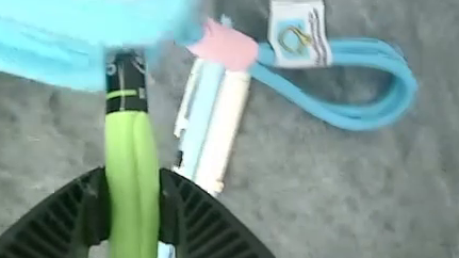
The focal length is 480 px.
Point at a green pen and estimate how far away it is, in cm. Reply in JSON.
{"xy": [132, 215], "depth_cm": 12.6}
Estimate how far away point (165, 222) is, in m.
0.121
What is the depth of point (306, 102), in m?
0.227
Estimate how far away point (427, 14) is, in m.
0.227
